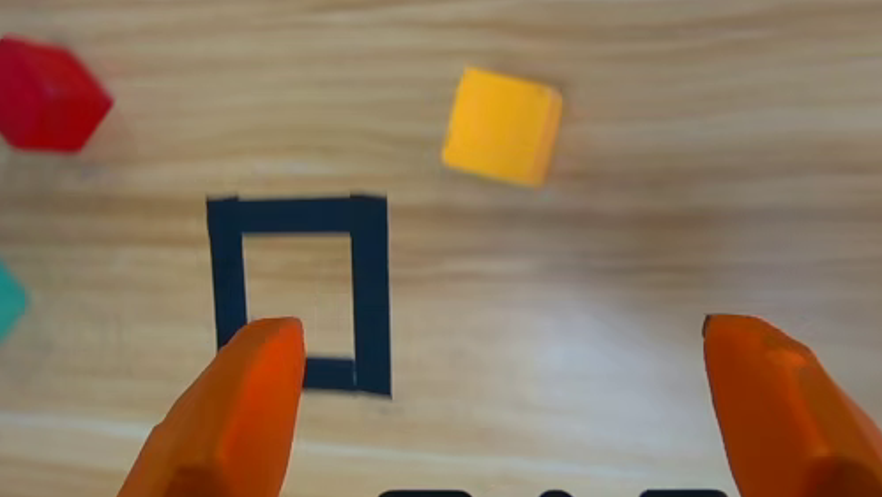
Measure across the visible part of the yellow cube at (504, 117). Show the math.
Physical size ≈ 4.0 cm
Edges: (491, 177), (514, 79)
Size in the image = √((514 − 491)² + (177 − 79)²) = 101 px
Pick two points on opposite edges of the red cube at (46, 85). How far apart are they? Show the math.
Physical size ≈ 5.9 cm
Edges: (6, 142), (70, 53)
Size in the image = √((70 − 6)² + (142 − 53)²) = 110 px
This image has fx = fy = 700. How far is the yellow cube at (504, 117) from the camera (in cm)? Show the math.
Depth = focal length × physical size / size in the image = 700 × 4.0 / 101 = 27.7 cm
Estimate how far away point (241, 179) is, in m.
0.36
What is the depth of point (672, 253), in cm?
30.8
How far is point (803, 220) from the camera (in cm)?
29.2
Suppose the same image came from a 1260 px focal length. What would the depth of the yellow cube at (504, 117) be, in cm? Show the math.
Depth = focal length × physical size / size in the image = 1260 × 4.0 / 101 = 49.9 cm
